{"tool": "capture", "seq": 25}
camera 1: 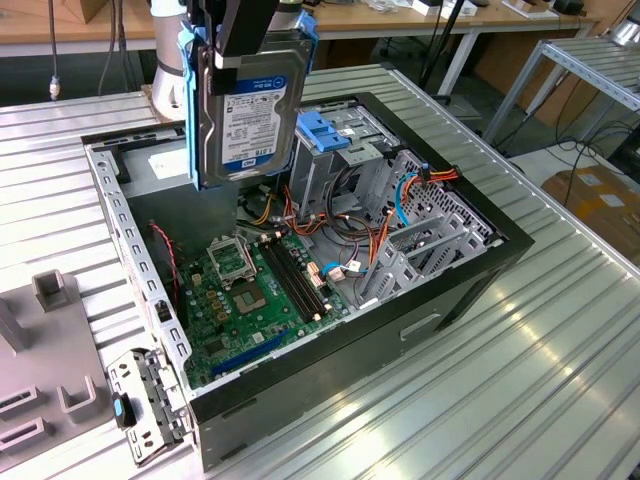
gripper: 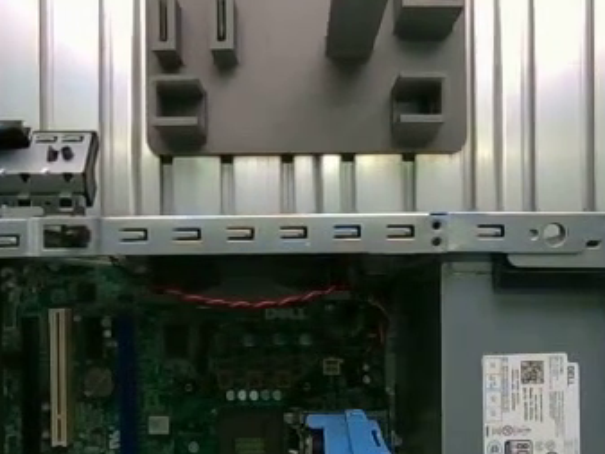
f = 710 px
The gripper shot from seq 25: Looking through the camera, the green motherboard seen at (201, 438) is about 438 mm away.
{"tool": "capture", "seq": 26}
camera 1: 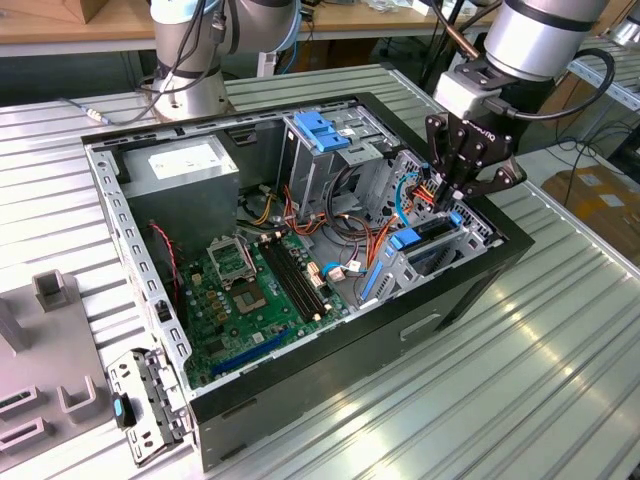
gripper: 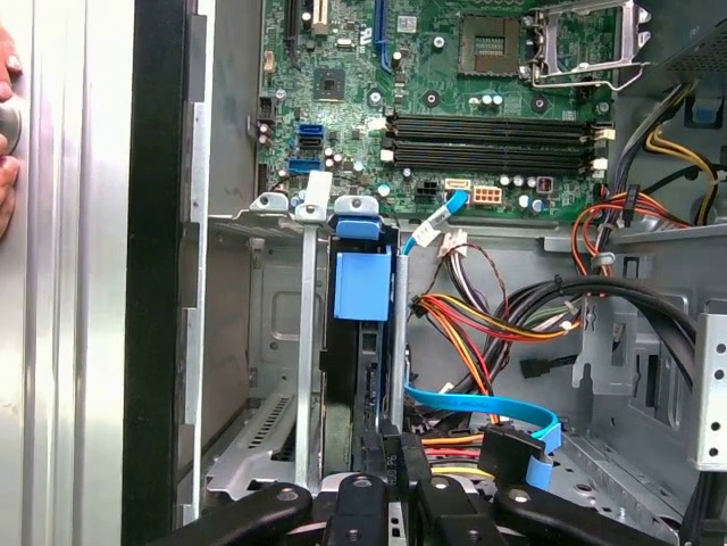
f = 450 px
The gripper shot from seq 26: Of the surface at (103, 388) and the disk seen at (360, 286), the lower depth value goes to the disk seen at (360, 286).
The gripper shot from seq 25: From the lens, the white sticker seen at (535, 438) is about 300 mm away.
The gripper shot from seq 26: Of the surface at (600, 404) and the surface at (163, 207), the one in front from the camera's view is the surface at (163, 207).
